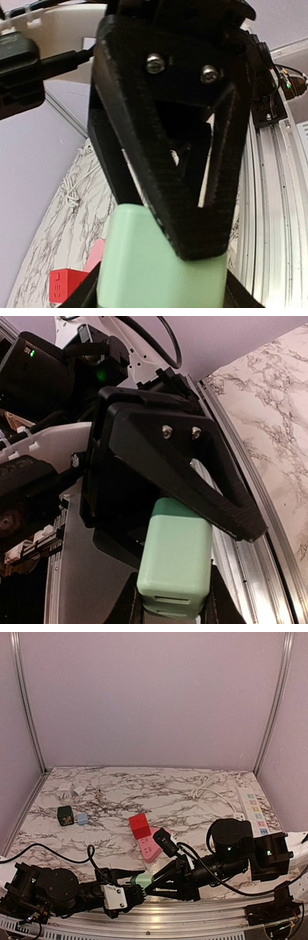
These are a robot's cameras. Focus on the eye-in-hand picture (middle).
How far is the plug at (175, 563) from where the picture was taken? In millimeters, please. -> That's 74mm.
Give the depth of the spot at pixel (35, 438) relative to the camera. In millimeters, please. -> It's roughly 106mm from the lens.
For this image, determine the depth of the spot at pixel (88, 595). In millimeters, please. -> I'd estimate 418mm.
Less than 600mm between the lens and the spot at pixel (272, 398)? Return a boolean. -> true
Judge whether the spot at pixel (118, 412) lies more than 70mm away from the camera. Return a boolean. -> true
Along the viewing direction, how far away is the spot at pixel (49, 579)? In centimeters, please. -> It's roughly 53.4cm from the lens.
